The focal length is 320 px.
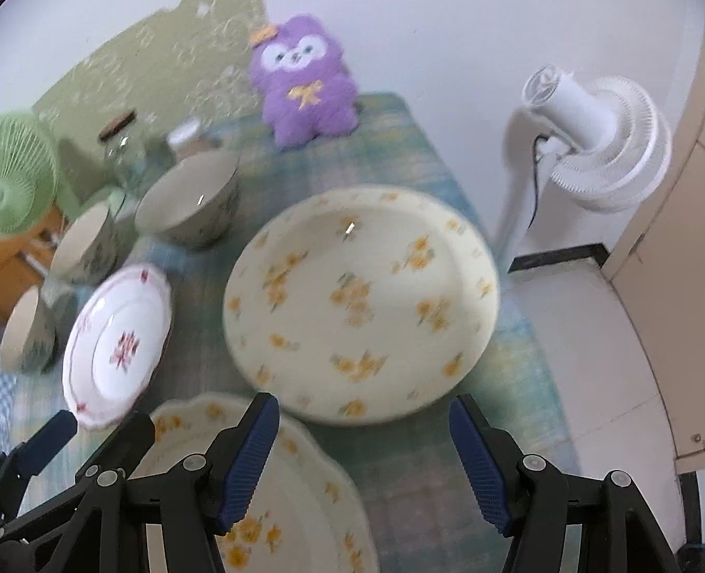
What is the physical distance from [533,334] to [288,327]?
19.2 cm

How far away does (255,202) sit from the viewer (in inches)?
14.10

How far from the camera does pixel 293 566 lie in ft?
0.491

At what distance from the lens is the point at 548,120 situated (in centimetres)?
39.9

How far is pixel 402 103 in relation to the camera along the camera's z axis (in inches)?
18.21

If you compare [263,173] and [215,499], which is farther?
[263,173]

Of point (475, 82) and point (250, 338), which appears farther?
point (475, 82)

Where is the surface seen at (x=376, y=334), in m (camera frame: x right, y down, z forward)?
(0.018, 0.036, 0.237)

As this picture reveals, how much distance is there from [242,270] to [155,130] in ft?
1.505

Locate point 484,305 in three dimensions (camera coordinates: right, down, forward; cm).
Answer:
(9.1, 1.2, 20.7)

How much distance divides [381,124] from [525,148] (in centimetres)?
43.5

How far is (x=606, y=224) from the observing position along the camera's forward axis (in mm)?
901

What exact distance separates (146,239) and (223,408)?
0.300m

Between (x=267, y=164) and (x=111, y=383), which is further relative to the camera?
(x=267, y=164)

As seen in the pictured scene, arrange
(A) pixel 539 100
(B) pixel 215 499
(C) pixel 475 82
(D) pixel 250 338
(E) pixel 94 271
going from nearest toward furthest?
(B) pixel 215 499 < (D) pixel 250 338 < (E) pixel 94 271 < (A) pixel 539 100 < (C) pixel 475 82

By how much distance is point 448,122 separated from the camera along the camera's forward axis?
57.3cm

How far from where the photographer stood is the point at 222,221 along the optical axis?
0.297 metres

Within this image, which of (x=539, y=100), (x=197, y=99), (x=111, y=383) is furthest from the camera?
(x=197, y=99)

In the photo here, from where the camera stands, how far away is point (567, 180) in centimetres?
46.0

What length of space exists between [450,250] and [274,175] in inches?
10.02

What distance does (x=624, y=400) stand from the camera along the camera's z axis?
0.751m

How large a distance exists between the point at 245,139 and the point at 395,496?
51.7 centimetres

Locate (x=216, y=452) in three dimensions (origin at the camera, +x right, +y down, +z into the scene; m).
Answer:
(-0.039, 0.045, 0.074)
